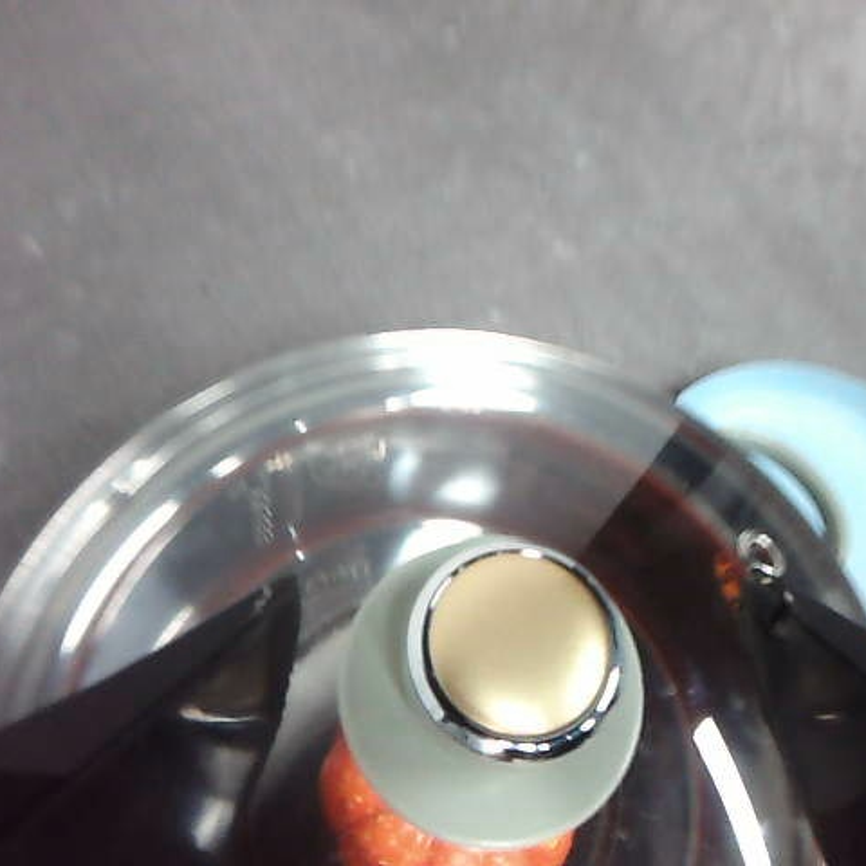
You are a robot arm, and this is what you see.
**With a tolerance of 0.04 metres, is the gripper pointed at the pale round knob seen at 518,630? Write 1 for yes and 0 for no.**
1

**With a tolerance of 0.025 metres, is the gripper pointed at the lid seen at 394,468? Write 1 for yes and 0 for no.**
0

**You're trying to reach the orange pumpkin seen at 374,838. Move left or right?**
left

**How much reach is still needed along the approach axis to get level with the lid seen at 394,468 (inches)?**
6 inches

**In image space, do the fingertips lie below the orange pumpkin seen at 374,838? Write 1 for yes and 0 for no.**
0

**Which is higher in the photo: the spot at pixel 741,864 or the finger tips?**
the finger tips

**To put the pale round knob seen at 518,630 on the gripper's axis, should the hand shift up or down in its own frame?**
down

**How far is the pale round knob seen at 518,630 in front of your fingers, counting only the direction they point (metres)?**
0.03 metres

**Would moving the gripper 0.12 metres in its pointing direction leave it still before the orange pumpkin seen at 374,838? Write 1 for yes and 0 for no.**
0

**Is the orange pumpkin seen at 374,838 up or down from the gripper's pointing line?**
down

